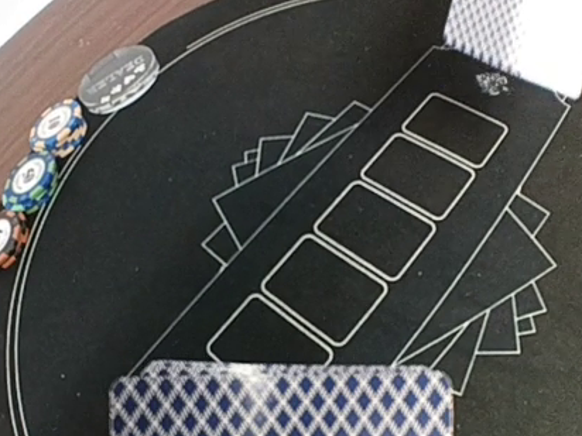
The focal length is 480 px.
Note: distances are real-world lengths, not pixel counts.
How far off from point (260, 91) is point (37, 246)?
0.520 feet

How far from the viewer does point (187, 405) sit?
0.237 feet

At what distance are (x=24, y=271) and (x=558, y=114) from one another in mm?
304

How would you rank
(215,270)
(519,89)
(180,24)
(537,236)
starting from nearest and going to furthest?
1. (537,236)
2. (215,270)
3. (519,89)
4. (180,24)

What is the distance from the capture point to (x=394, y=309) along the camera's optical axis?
0.185 metres

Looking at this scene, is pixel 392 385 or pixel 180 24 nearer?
pixel 392 385

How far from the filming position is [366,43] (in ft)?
0.908

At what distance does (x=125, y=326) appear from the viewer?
0.208 metres

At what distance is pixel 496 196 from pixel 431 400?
0.500ft

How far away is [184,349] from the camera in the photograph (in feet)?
0.642

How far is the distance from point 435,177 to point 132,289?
153 mm

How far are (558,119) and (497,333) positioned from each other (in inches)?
4.84

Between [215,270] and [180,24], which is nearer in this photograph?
[215,270]

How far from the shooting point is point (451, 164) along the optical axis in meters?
0.217

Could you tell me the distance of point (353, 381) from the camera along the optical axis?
7.5cm

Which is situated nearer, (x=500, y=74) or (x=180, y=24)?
(x=500, y=74)

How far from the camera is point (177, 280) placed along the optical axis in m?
0.215

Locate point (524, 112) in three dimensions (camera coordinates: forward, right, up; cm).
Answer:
(22.4, 12.1, 5.8)

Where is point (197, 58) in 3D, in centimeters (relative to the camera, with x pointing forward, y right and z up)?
(30.6, -6.2, 10.9)

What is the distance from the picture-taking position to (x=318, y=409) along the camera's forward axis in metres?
0.074

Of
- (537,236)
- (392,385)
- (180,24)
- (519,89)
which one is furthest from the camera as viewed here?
(180,24)

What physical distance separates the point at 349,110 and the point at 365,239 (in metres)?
0.079

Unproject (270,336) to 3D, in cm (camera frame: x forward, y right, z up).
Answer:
(19.0, -0.8, -4.8)
